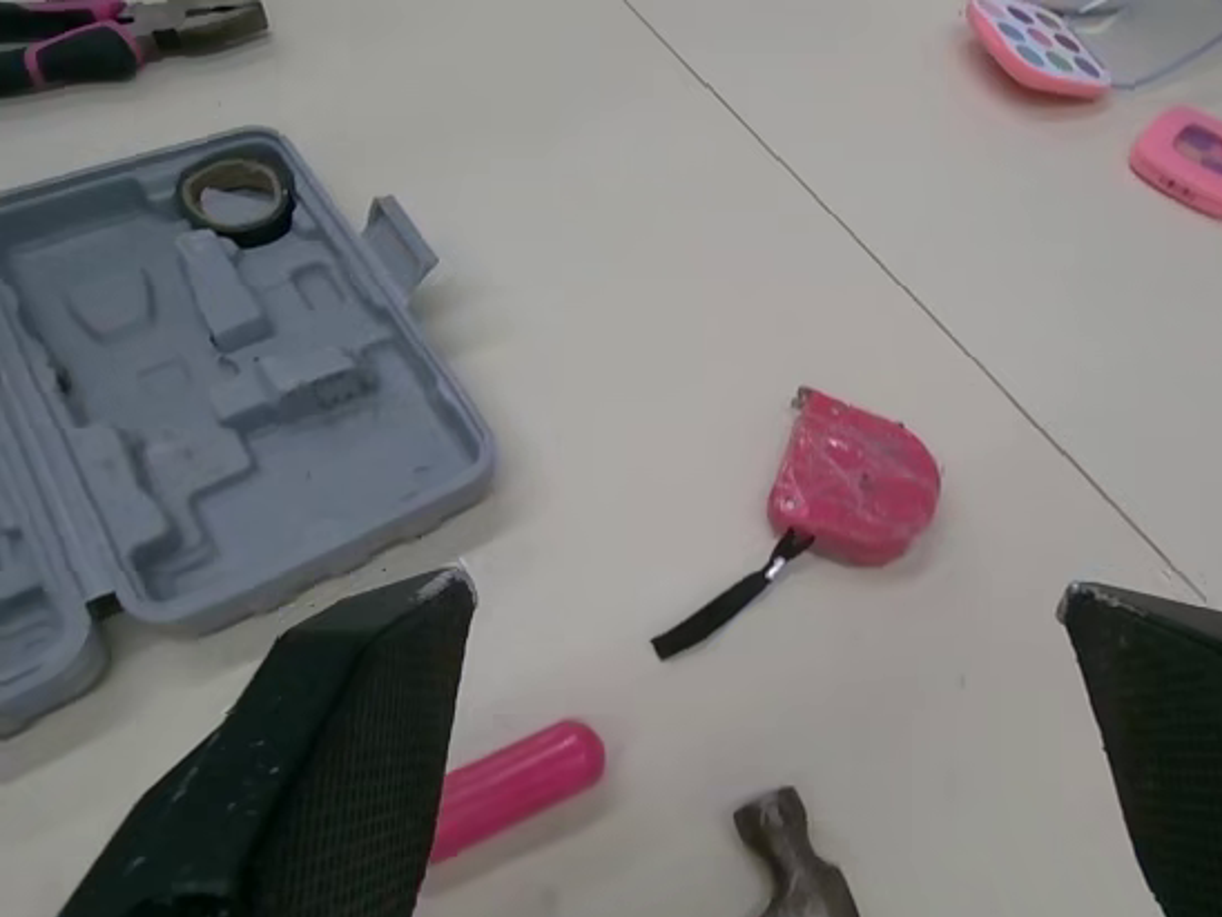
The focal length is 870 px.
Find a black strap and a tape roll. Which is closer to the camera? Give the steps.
Black strap: at (734, 601), depth ≈ 29.2 cm
Tape roll: at (239, 172), depth ≈ 34.8 cm
Depths: 29.2 < 34.8
Closer to the camera: black strap
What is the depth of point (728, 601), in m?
0.29
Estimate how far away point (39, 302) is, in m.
0.31
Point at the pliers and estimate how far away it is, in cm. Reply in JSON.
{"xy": [79, 39], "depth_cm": 37.5}
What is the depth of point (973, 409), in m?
0.35
